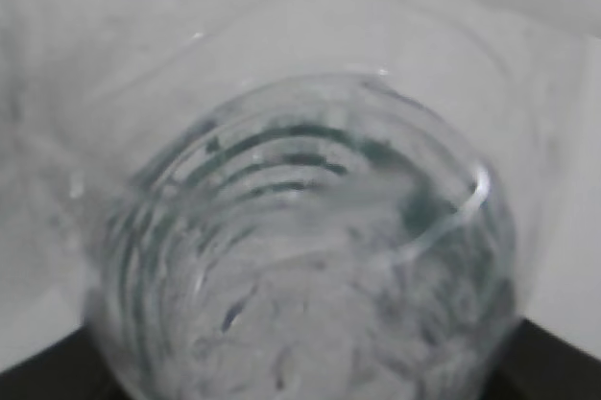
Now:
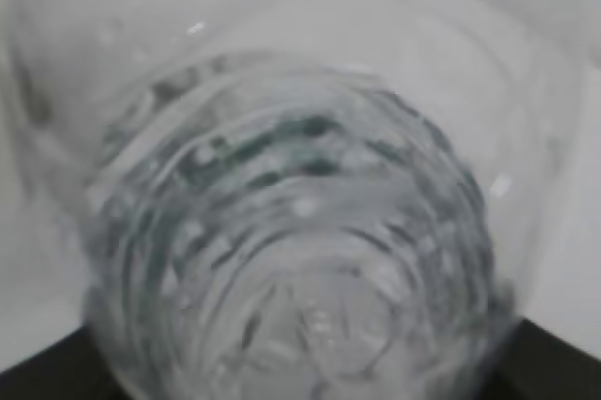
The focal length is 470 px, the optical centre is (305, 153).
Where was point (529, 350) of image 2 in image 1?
on the gripper
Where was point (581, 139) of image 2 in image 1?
[533, 84]
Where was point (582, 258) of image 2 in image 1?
[557, 194]
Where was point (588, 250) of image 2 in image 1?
[561, 186]
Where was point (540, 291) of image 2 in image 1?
[522, 234]
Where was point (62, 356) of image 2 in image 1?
on the gripper
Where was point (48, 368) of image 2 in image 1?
on the gripper
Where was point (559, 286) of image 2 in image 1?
[540, 225]
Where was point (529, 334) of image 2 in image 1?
on the gripper
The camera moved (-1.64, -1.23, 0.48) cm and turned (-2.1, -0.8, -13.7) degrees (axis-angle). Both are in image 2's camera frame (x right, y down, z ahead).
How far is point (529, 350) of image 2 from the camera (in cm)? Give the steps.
Same point in image 1: it moves with the camera, so can't triangulate
Depth ≈ 7.0 cm
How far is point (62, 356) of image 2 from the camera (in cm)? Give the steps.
Same point in image 1: it moves with the camera, so can't triangulate
Depth ≈ 7.0 cm
